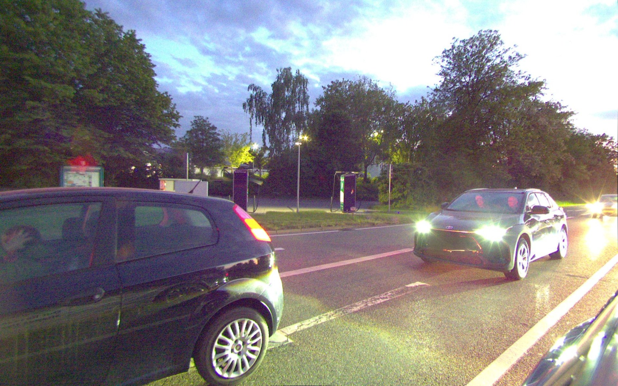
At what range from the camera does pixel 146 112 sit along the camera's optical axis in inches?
786

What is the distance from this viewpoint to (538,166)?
1362 inches

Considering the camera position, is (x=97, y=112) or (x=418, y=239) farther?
(x=97, y=112)

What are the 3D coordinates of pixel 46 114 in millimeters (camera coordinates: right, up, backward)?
(-13005, 3623, -16062)

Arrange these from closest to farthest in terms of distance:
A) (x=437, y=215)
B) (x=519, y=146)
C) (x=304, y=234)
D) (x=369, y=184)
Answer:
(x=437, y=215) → (x=304, y=234) → (x=519, y=146) → (x=369, y=184)

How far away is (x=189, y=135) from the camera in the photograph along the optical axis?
46.4 m

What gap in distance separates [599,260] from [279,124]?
3189cm

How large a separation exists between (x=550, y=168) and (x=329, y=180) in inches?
982

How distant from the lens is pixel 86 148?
2009 cm

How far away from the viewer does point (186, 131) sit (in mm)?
46476

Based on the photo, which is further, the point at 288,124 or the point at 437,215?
the point at 288,124

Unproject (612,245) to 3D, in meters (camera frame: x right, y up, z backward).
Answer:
(8.74, -1.53, -9.08)

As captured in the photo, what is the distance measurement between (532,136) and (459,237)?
37947 millimetres

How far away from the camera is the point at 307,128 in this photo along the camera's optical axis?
110 ft

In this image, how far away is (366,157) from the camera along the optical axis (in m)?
42.7

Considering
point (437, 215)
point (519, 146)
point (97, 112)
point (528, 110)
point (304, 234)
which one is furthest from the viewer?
point (528, 110)

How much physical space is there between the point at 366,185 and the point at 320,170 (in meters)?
9.58

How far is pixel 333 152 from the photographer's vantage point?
39.0 metres

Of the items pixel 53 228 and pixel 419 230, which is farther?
pixel 419 230

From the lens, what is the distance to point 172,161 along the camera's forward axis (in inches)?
1383

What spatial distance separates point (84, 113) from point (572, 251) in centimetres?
2411

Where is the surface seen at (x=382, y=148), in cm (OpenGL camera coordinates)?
(1033, 525, -4229)

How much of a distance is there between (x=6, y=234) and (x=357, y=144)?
36218 millimetres
